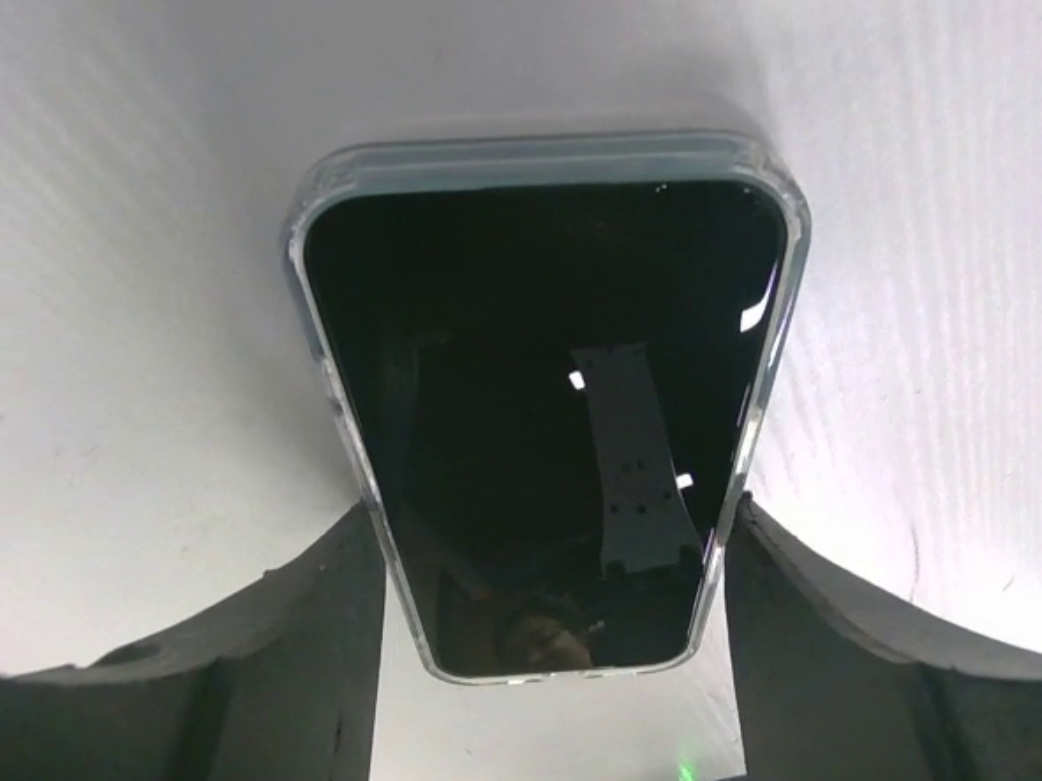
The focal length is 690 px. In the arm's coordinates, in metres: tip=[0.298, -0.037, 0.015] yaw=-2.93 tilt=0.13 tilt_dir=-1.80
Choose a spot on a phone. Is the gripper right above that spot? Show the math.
Phone: at (547, 404)
Going straight down, the gripper lands at: (560, 513)
Error right in the image ≈ -0.002 m
Error up in the image ≈ 0.038 m
Image right, in the arm's axes = (cos(yaw), sin(yaw)) = (cos(-2.93), sin(-2.93)) = (-0.978, -0.210)
Image up, in the arm's axes = (-sin(yaw), cos(yaw)) = (0.210, -0.978)
Move = error right · image right + error up · image up = -0.002 · (-0.978, -0.210) + 0.038 · (0.210, -0.978) = (0.010, -0.037) m
Target = tip + move = (0.298, -0.037) + (0.010, -0.037) = (0.308, -0.074) m
Distance to move = √(0.010² + (-0.037)²) = 0.038 m
Lined up (within 0.02 m)? 0.038 ≥ 0.02, so no
